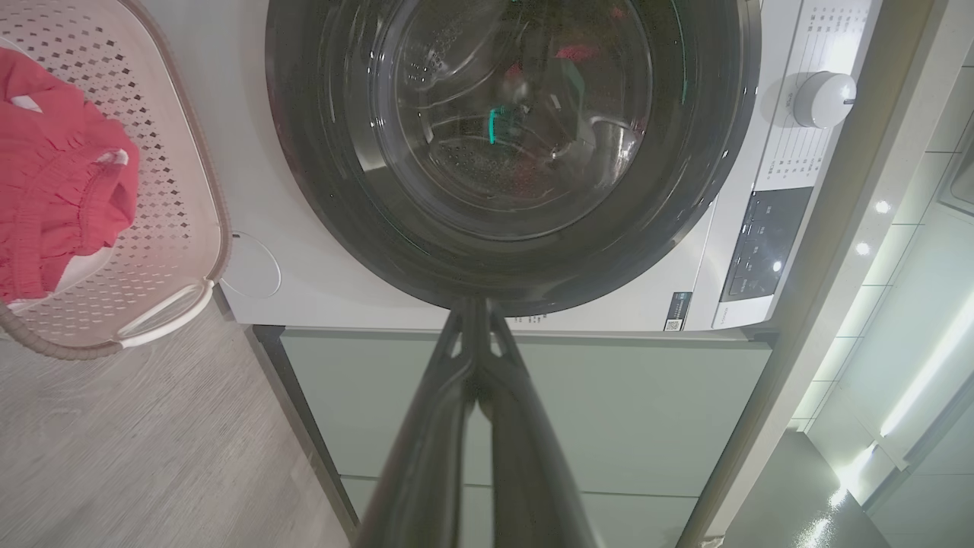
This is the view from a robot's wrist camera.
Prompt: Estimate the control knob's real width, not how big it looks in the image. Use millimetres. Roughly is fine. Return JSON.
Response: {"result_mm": 59}

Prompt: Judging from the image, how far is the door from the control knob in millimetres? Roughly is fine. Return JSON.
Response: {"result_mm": 140}

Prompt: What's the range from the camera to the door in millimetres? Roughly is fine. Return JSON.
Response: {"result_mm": 391}

